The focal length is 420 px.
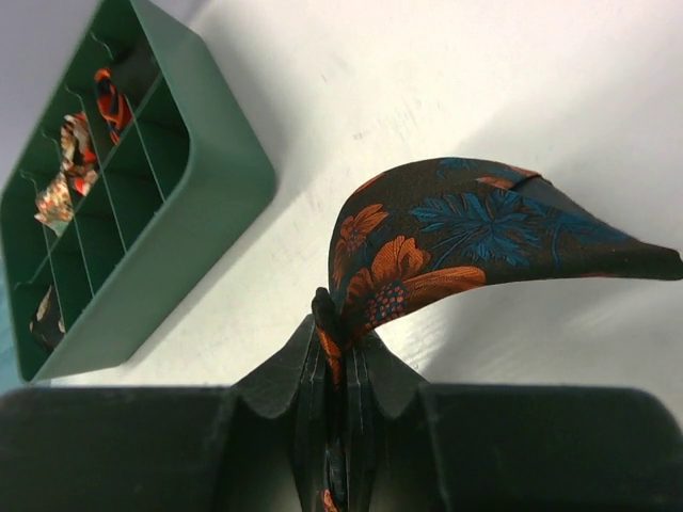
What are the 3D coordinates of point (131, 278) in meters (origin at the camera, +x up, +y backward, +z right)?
(-0.018, -0.309, -0.153)

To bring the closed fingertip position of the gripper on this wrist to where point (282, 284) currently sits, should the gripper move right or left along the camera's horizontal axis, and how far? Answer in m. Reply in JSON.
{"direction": "left", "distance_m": 0.039}

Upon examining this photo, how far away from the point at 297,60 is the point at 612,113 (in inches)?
8.84

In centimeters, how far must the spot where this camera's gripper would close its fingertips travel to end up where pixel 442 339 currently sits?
10.9

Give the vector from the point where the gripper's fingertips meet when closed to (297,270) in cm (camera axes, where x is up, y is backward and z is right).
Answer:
(0.7, -15.5, -2.7)

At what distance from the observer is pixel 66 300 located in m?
0.384

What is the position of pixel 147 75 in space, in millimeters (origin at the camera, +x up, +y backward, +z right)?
(144, -335, -154)

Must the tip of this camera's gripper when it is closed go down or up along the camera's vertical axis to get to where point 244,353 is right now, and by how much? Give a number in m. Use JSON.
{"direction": "down", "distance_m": 0.059}

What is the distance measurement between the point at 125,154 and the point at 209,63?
0.353ft

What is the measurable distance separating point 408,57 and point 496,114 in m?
0.076

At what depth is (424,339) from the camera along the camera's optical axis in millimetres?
241

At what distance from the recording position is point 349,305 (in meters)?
0.117

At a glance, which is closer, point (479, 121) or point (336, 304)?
point (336, 304)

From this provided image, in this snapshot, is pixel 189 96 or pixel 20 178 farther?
pixel 20 178

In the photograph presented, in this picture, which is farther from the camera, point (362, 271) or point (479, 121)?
point (479, 121)

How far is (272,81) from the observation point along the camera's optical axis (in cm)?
34.0

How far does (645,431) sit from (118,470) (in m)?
0.037

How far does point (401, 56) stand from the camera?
0.272 metres

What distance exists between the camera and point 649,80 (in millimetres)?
190

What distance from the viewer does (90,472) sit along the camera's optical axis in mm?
28

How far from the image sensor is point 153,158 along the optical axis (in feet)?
1.032

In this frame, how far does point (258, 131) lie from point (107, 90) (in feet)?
0.506

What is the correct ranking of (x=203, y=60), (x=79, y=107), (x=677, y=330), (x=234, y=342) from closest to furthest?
1. (x=677, y=330)
2. (x=234, y=342)
3. (x=203, y=60)
4. (x=79, y=107)

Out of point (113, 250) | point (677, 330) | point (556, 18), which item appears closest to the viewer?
point (677, 330)

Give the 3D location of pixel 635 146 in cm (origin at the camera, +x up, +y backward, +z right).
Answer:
(5.0, -19.1, 13.6)

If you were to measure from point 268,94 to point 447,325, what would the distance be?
0.234m

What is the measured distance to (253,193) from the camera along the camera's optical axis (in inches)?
12.01
